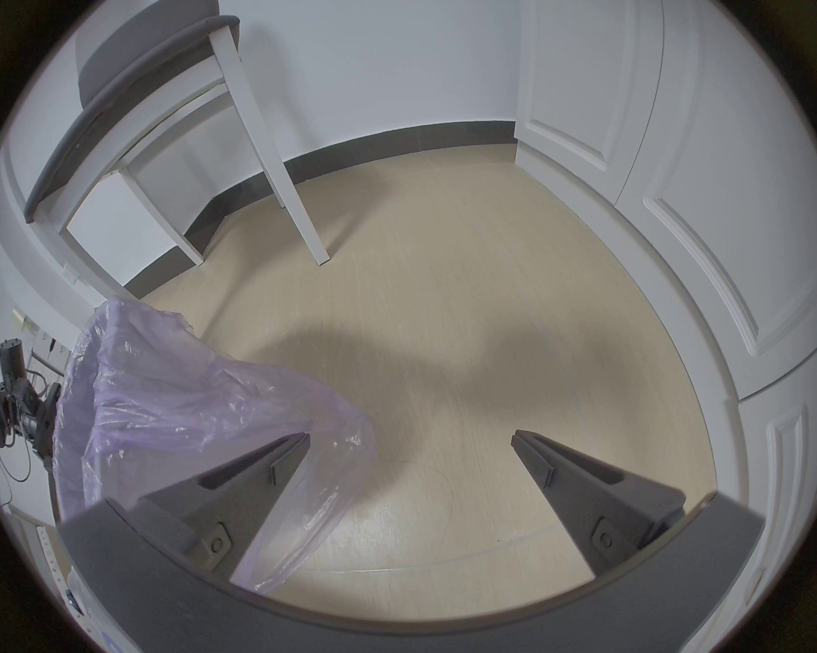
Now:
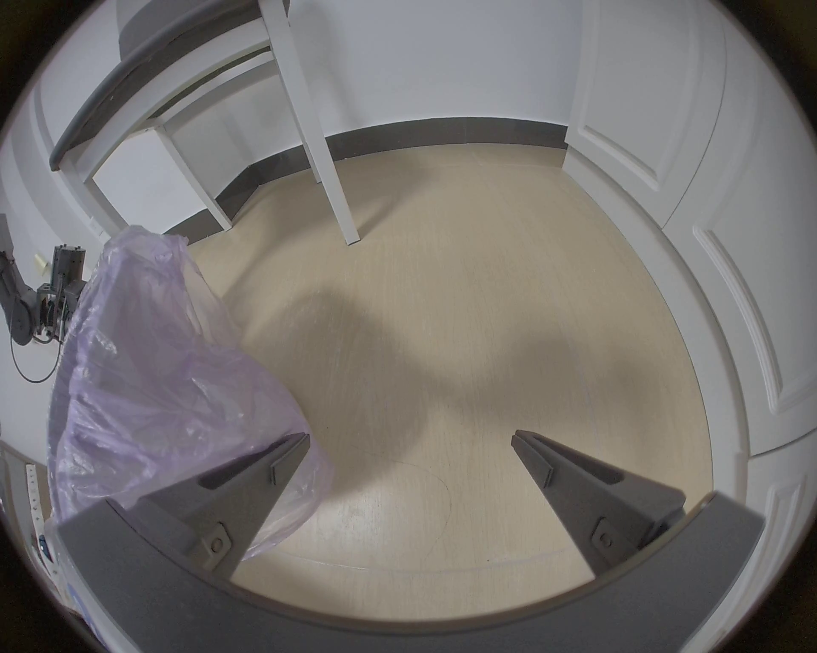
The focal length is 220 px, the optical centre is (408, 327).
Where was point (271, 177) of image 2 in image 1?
[236, 207]
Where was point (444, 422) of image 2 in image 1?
[433, 417]
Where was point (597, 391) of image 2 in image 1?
[572, 366]
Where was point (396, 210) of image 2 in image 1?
[361, 226]
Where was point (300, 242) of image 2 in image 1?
[272, 269]
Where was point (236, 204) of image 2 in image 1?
[205, 238]
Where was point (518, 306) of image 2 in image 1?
[486, 300]
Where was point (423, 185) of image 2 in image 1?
[383, 198]
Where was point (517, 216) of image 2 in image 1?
[475, 215]
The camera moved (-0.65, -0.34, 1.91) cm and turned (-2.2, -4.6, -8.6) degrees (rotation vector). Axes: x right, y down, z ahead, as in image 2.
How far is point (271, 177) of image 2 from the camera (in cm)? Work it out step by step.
Match in image 1: (236, 207)
Lens distortion: too large to triangulate
Estimated depth: about 66.0 cm
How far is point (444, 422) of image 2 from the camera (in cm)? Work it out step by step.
Match in image 1: (433, 417)
Lens distortion: small
Without the rotation = (433, 417) rotated by (2.2, 4.6, 8.6) degrees = (437, 412)
Shift in y = 412 - 422 = -10 px
Pixels from centre = 412 - 327 = 85 px
Depth = (focal length * move down - pixels from centre * move ahead) / shift = (220 * (-0.34) - 85 * 1.91) / (-10) = (-74.8 - 162.35) / (-10) = -237.15 / (-10) = 23.7 cm
